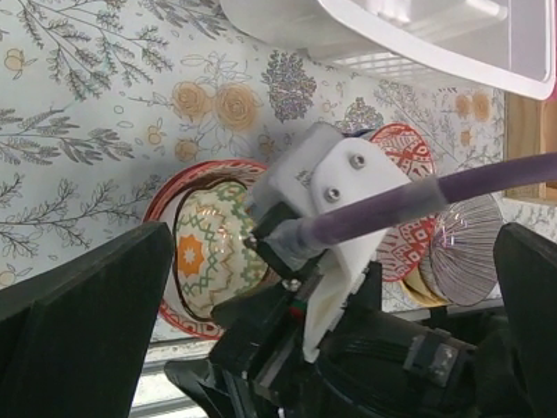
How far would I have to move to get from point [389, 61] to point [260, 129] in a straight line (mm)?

about 124 millimetres

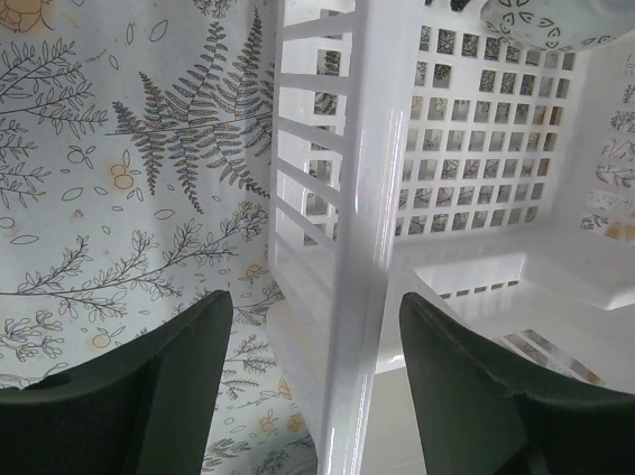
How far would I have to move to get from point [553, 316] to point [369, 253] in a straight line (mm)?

about 323 millimetres

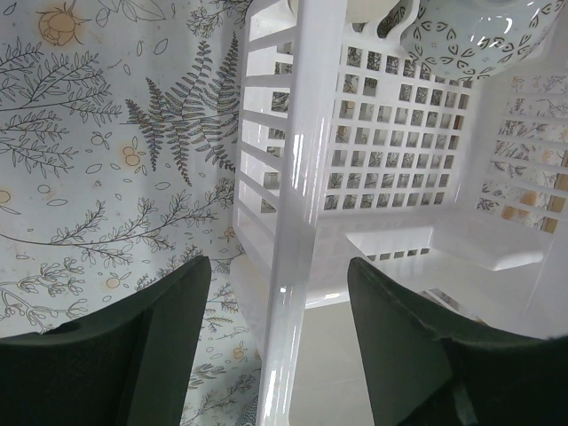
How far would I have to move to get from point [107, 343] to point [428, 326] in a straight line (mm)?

about 65 millimetres

